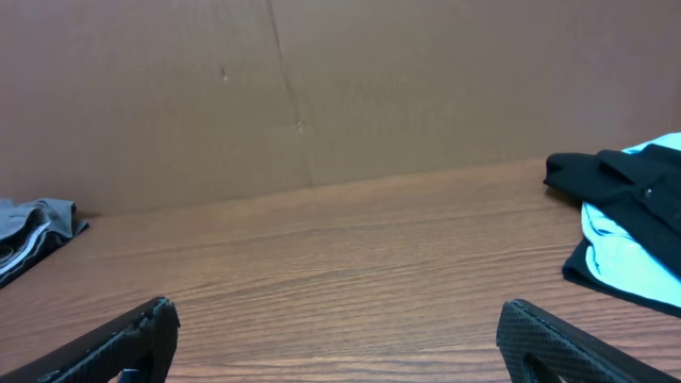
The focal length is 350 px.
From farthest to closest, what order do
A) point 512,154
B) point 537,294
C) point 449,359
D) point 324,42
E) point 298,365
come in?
point 512,154 → point 324,42 → point 537,294 → point 298,365 → point 449,359

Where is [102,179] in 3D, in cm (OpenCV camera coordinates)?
(-45.8, -2.1, 66.7)

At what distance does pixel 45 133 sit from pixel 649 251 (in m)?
0.901

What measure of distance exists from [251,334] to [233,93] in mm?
396

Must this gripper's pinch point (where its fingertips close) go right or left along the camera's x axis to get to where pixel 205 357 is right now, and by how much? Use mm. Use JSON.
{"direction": "left", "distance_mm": 126}

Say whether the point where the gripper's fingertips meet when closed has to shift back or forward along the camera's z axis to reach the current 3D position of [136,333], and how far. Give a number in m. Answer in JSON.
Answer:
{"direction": "back", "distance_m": 0.019}

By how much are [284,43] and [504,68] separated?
349 millimetres

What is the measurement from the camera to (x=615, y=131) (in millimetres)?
575

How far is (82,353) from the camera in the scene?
0.203 feet

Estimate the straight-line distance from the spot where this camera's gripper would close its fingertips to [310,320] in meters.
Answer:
0.274

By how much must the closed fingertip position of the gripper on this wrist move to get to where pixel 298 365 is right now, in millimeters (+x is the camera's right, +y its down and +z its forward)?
(-34, 121, 210)

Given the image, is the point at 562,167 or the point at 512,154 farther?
the point at 512,154

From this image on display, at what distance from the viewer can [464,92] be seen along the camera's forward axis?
0.559 m

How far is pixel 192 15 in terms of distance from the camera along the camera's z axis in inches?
20.74

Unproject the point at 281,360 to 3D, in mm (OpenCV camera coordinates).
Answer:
(-51, 155, 312)

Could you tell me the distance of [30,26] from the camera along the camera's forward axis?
0.542 m

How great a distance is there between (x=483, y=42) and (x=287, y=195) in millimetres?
411

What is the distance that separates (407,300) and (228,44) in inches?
18.26

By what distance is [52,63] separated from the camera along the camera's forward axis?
0.568 m

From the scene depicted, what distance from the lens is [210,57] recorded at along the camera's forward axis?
55.5 centimetres

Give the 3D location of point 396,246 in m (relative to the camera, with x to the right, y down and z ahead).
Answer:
(0.075, 0.071, 0.438)

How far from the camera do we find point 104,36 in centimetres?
54.5

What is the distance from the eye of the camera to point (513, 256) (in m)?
0.380

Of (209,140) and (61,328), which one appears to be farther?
(209,140)

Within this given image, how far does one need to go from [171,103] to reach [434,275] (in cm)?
50.7

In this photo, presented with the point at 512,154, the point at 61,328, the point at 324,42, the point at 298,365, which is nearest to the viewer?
the point at 298,365

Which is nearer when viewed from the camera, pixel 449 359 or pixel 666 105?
pixel 449 359
